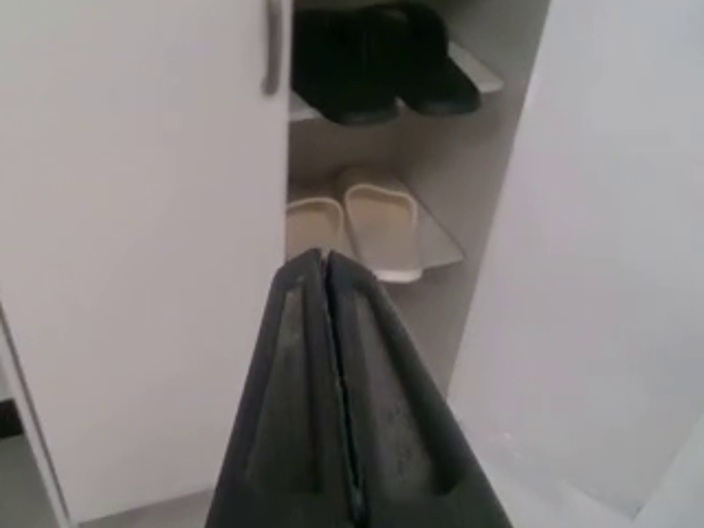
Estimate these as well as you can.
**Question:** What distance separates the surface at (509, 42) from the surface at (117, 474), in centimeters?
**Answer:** About 53.4 cm.

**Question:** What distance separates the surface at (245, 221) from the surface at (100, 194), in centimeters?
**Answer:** About 11.5 cm.

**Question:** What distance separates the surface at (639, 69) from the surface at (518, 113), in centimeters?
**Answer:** About 9.8 cm.

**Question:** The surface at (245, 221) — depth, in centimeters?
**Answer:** About 55.7 cm.

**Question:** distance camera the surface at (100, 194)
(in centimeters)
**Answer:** About 48.9 cm.

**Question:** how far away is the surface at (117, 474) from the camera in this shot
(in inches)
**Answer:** About 26.5 in.

